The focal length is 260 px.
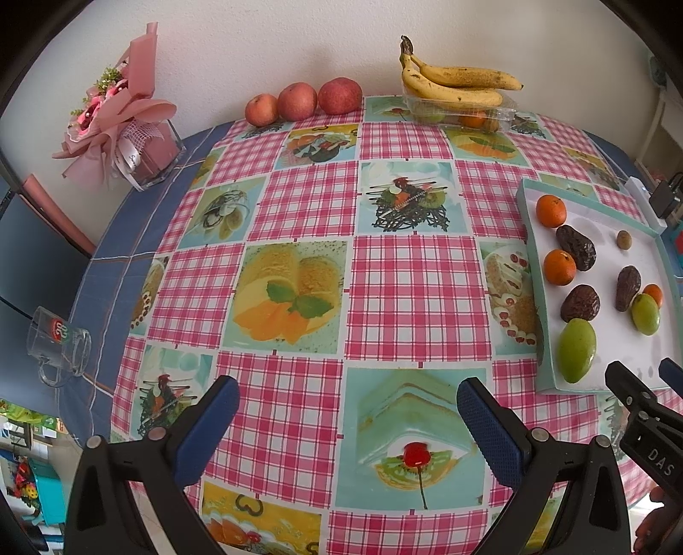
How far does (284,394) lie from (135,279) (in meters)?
0.30

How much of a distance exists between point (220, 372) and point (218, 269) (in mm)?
119

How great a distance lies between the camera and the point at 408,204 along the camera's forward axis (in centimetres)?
26.9

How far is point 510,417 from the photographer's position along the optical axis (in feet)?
0.23

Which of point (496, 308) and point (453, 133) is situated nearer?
point (496, 308)

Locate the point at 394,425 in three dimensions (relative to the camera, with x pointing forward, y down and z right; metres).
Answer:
(0.181, 0.095, 0.037)

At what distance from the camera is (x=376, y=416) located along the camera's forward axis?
18.6 centimetres

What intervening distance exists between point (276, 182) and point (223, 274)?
0.481ft

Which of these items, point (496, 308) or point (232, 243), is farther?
point (232, 243)

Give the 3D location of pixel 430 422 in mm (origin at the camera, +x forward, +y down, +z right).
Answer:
(177, 93, 65)

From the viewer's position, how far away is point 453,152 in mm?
290

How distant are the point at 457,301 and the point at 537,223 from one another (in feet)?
0.49

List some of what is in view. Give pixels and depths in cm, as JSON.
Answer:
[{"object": "tablecloth", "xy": [410, 290], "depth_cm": 22.7}]

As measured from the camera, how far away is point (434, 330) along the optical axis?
0.21m

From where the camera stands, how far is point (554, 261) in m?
0.18

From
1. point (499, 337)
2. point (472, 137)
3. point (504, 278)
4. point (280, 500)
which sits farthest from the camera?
point (472, 137)

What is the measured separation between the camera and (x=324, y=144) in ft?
1.10

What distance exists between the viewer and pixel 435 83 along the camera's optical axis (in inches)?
11.52
